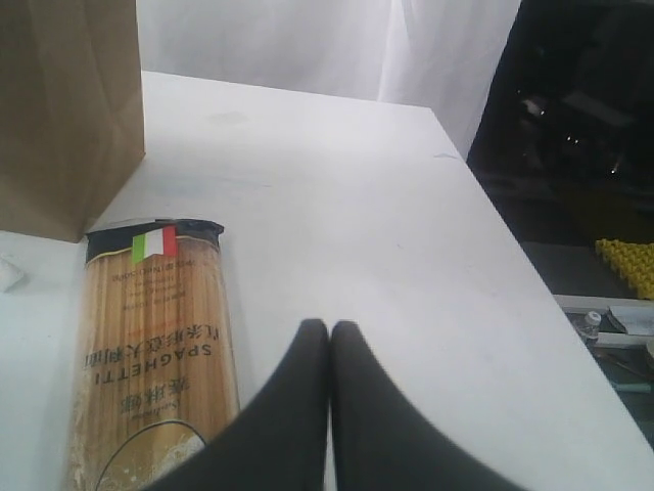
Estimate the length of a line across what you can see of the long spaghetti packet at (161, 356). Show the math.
Physical size ≈ 8.5 cm
Edges: (82, 352), (232, 361)
Size in the image = √((232 - 82)² + (361 - 352)²) = 150 px
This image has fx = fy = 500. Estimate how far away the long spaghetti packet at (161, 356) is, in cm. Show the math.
Depth = focal length × physical size / size in the image = 500 × 8.5 / 150 = 28.3 cm
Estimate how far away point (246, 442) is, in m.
0.07
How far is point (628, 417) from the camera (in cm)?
33.1
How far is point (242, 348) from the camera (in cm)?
33.2
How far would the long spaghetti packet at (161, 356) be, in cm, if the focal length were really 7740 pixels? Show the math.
Depth = focal length × physical size / size in the image = 7740 × 8.5 / 150 = 438.6 cm
